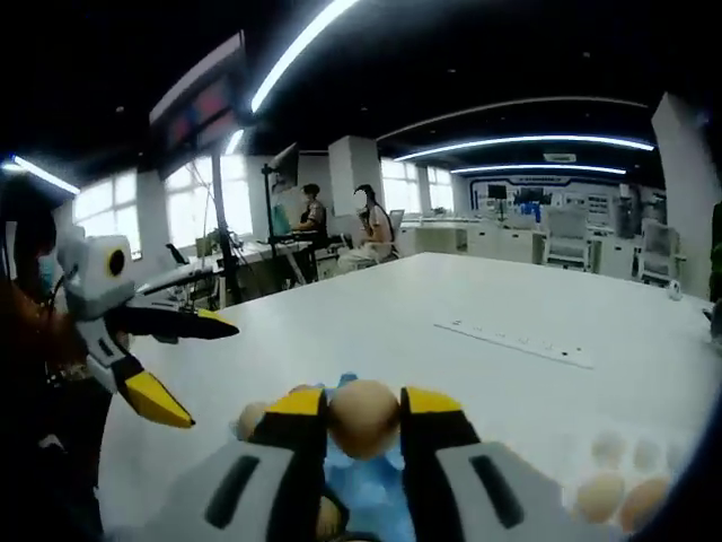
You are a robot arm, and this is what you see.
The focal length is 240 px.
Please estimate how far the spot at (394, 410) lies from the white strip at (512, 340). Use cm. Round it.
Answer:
About 30 centimeters.
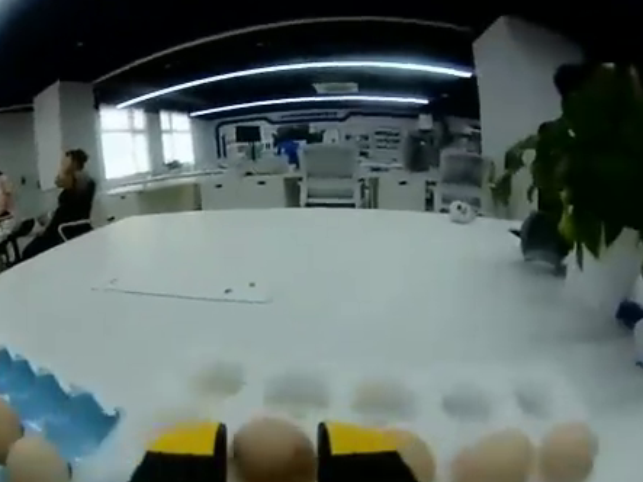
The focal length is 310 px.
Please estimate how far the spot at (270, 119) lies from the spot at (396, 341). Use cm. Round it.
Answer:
About 647 centimeters.
